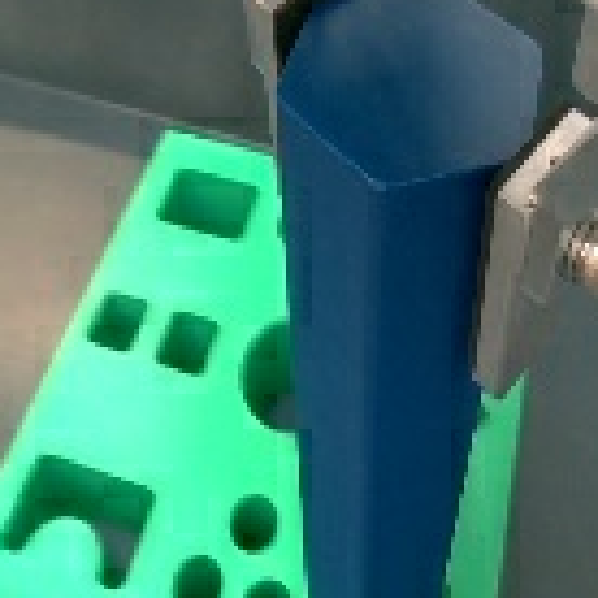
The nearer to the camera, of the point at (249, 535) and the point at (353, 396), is the point at (353, 396).
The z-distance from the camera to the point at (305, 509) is 189 mm.
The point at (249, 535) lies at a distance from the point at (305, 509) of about 146 mm.
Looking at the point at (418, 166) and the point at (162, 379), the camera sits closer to the point at (418, 166).
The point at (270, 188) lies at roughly 404 mm from the camera.
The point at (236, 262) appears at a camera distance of 379 mm.
